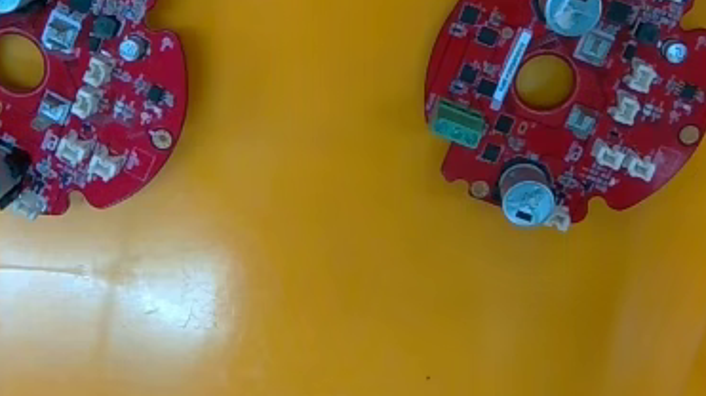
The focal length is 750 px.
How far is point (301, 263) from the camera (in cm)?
26.8
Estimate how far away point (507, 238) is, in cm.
26.8
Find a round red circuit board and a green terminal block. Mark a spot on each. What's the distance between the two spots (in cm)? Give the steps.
Round red circuit board: pixel (638, 98), depth ≈ 23.5 cm
Green terminal block: pixel (453, 122), depth ≈ 23.3 cm
Gap across the image ≈ 5.9 cm
Depth gap = 23.5 - 23.3 = 0.2 cm
Distance = √(gap across the image² + depth gap²) = √(5.9² + 0.2²) = 5.9 cm
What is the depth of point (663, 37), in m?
0.229
